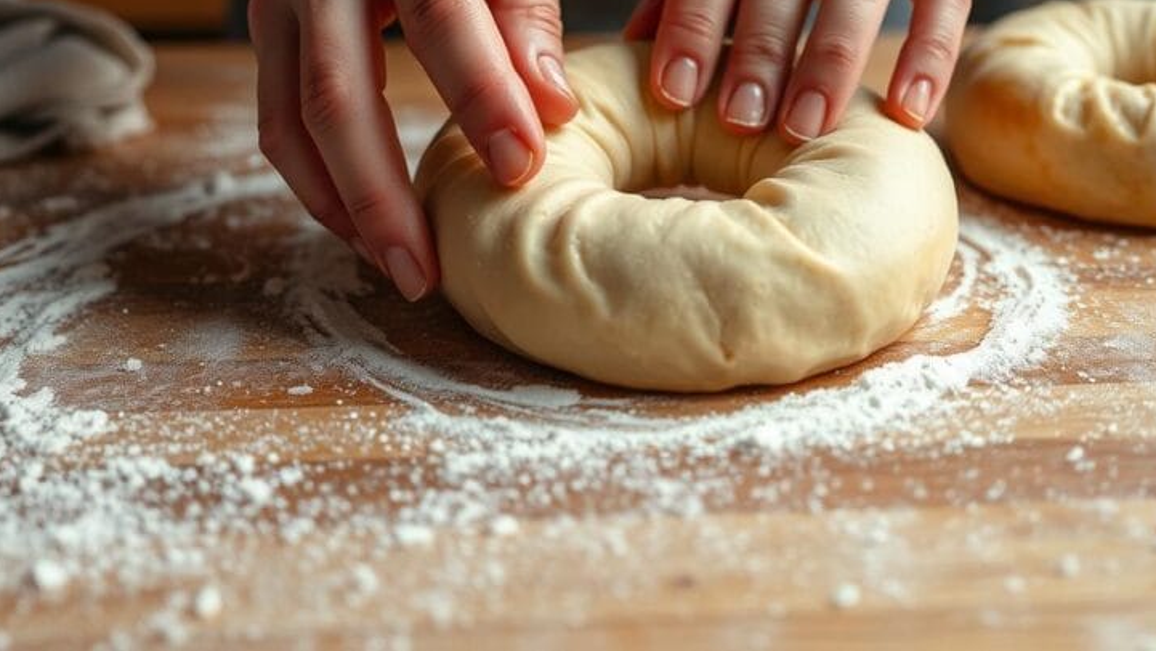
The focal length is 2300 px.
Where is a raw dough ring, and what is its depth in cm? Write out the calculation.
Pixel: (693, 255)
Edges: (436, 236), (953, 246)
Size in the image = √((953 - 436)² + (246 - 236)²) = 517 px
Actual size ≈ 18.9 cm
Depth = focal length · actual size / size in the image = 2300 · 18.9 / 517 = 84.1 cm
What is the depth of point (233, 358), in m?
0.870
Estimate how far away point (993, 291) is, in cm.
91.9
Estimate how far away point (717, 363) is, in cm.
82.1
